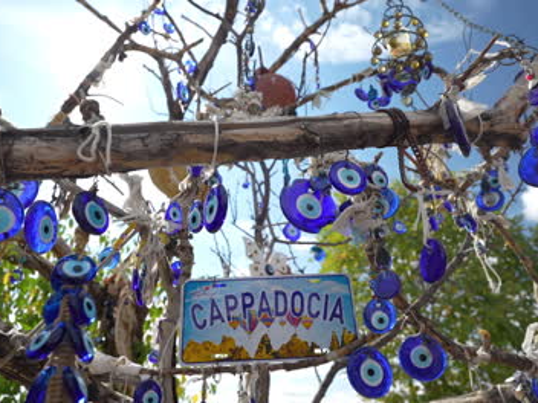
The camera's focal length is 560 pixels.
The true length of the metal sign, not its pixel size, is 0.302 metres.
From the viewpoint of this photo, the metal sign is 0.985 metres away.
